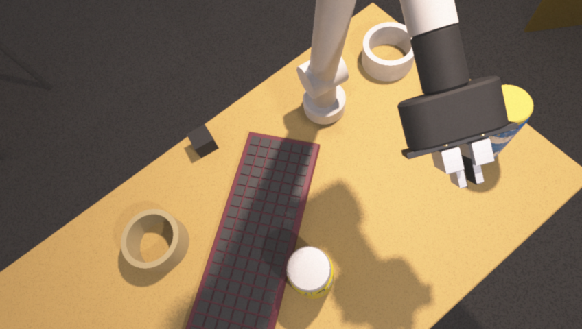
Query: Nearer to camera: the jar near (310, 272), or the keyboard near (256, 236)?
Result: jar
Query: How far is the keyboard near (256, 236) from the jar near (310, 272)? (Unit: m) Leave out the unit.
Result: 0.140
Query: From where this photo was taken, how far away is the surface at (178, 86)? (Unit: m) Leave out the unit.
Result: 1.817
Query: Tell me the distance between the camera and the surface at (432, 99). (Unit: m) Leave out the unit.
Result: 0.359
